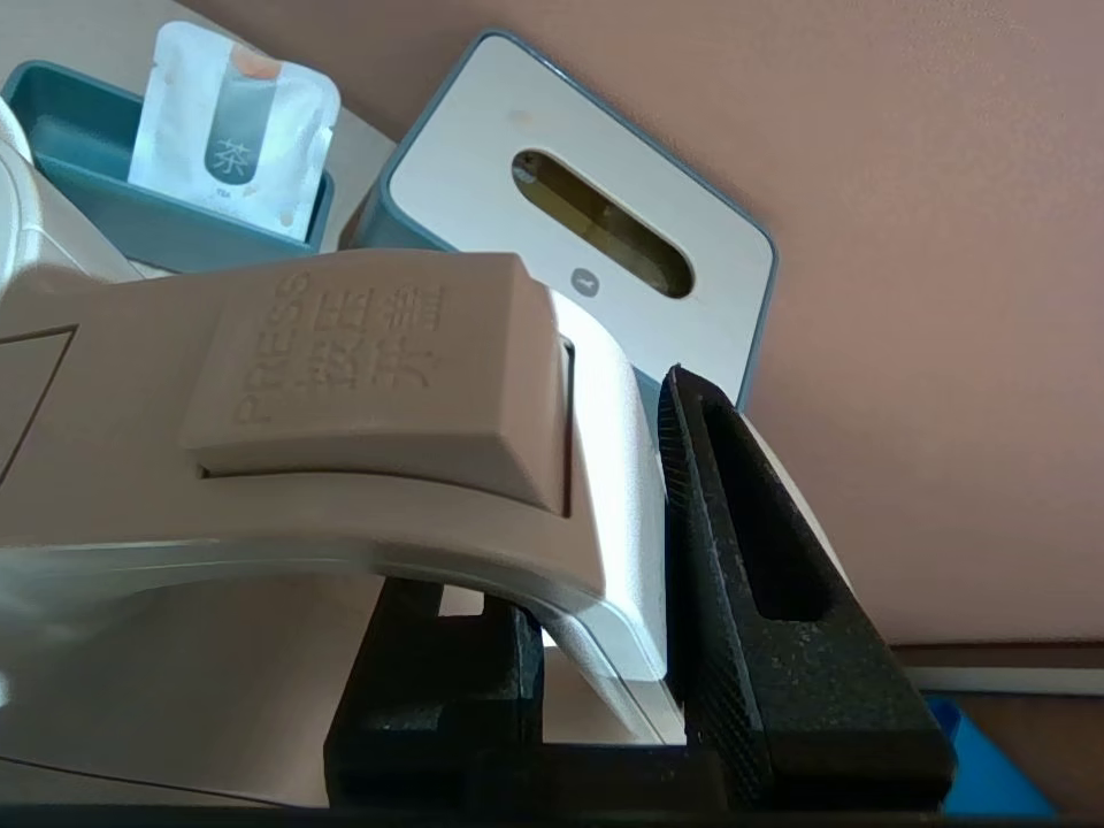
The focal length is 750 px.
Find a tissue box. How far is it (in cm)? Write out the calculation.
Pixel: (524, 174)
Edges: (413, 128), (761, 334)
Span in the image = √((761 − 413)² + (334 − 128)²) = 404 px
True span ≈ 16.5 cm
Depth = focal length × true span ÷ span in the image = 750 × 16.5 ÷ 404 = 30.6 cm
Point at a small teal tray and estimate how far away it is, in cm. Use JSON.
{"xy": [75, 110], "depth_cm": 28.1}
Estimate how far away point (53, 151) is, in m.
0.284
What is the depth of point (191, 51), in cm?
27.8
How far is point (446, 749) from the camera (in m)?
0.071
